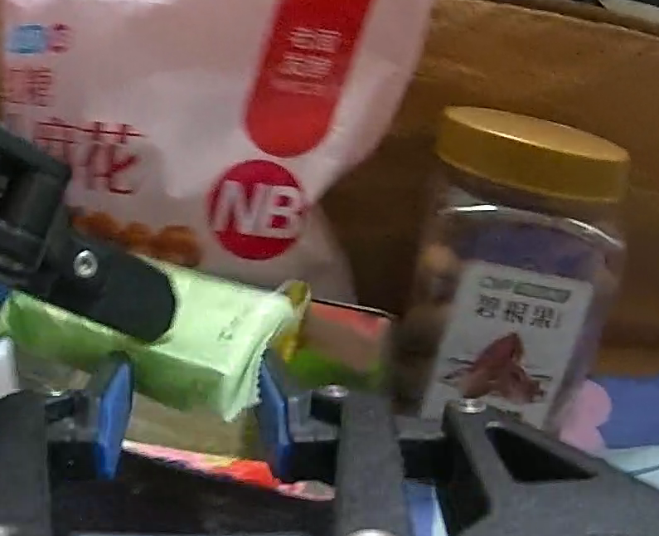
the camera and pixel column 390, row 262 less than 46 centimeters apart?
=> Yes
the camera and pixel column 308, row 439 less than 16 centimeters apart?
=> Yes
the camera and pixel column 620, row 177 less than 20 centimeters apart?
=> No
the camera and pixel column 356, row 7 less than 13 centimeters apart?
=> No
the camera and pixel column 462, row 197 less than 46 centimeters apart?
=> Yes
